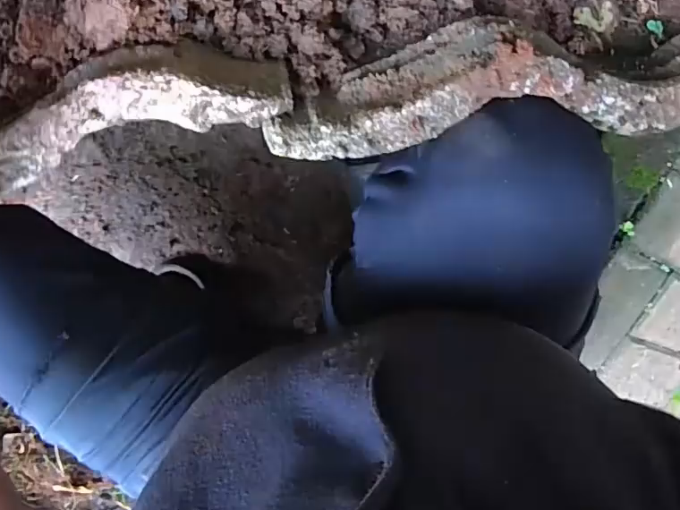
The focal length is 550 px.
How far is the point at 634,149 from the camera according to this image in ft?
1.854

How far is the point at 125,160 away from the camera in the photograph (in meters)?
0.539

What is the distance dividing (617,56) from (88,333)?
387 mm

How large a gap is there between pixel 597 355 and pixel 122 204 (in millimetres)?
628

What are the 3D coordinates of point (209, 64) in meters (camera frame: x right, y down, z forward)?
(-0.055, -0.081, 0.219)

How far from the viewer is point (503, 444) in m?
0.180

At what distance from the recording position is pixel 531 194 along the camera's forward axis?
22.0cm

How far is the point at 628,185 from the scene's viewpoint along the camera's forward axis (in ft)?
1.888

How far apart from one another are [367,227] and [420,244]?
0.142 feet

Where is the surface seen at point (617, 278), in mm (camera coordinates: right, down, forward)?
(338, 25, 610)

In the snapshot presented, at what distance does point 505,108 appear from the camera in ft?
0.746

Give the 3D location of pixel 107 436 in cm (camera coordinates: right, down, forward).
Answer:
(-17.8, 13.6, 37.6)

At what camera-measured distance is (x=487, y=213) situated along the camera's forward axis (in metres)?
0.225

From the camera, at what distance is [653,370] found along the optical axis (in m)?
0.712

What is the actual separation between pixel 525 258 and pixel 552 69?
0.086 meters

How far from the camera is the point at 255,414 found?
232mm
